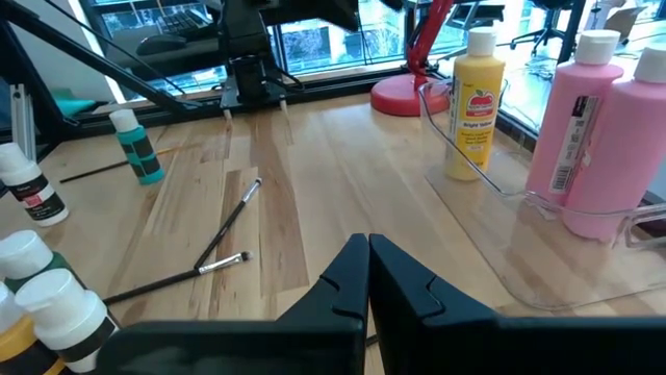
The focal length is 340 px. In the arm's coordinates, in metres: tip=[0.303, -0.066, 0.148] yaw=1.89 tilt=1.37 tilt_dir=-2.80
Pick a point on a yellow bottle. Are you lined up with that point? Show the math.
Yellow bottle: at (474, 104)
Where the gripper would land if lowered vertically: below the picture
Error right in the picture ≈ 0.123 m
Error up in the picture ≈ 0.260 m
Picture right, in the arm's axes = (cos(yaw), sin(yaw)) = (cos(1.89), sin(1.89)) = (-0.314, 0.949)
Picture up, in the arm's axes = (-sin(yaw), cos(yaw)) = (-0.949, -0.314)
Move = error right · picture right + error up · picture up = 0.123 · (-0.314, 0.949) + 0.260 · (-0.949, -0.314) = (-0.285, 0.035) m
Goal = tip + move = (0.303, -0.066) + (-0.285, 0.035) = (0.018, -0.031) m
Length of the move = √((-0.285)² + 0.035²) = 0.287 m
Lined up (within 0.02 m)? 0.287 ≥ 0.02, so no
